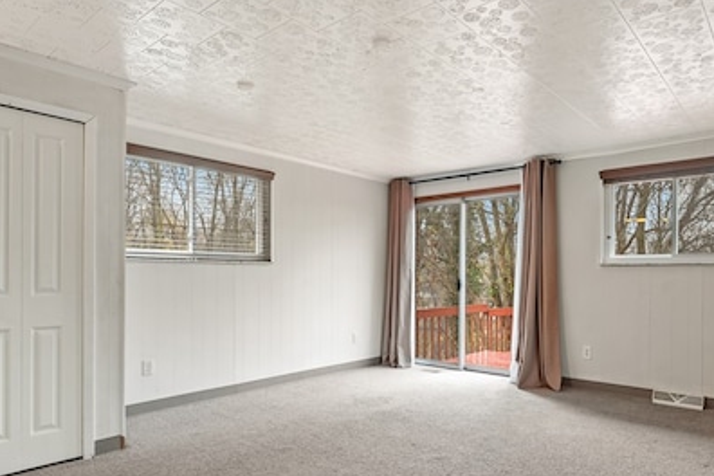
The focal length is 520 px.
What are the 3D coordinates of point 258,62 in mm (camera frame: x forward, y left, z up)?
(3184, 554, 1008)

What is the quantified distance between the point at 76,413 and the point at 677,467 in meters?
3.59

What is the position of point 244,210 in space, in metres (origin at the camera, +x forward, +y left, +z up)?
(5.24, 1.07, 0.25)

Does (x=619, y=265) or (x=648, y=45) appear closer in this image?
(x=648, y=45)

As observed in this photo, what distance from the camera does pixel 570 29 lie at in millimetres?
2595

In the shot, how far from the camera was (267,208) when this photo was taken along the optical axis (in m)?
5.38

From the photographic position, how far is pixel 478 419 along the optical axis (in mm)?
3959

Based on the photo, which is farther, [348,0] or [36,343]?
[36,343]

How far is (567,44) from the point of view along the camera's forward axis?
109 inches

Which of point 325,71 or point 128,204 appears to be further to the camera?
point 128,204

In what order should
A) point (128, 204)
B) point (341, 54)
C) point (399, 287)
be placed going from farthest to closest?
point (399, 287), point (128, 204), point (341, 54)

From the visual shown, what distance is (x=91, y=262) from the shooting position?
10.9ft

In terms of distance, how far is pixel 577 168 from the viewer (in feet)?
16.8

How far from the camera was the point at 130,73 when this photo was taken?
11.2 ft

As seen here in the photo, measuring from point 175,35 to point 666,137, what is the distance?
13.0ft

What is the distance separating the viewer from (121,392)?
136 inches

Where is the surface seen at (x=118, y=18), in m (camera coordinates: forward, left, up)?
(2.72, 1.14, 1.04)

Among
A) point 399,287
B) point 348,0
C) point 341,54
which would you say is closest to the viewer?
point 348,0

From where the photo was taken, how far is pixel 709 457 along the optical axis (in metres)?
2.99

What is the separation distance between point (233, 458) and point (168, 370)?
5.28 ft

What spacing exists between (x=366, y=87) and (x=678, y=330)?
343 centimetres

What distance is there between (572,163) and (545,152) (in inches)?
13.2

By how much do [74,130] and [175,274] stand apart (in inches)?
62.5
